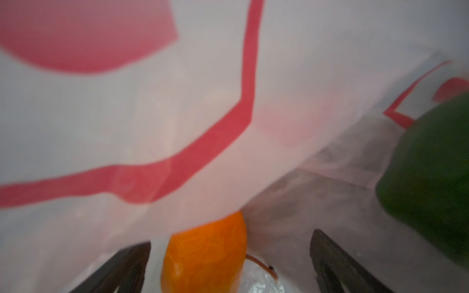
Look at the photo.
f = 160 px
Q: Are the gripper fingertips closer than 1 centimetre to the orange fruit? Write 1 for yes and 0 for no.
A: 0
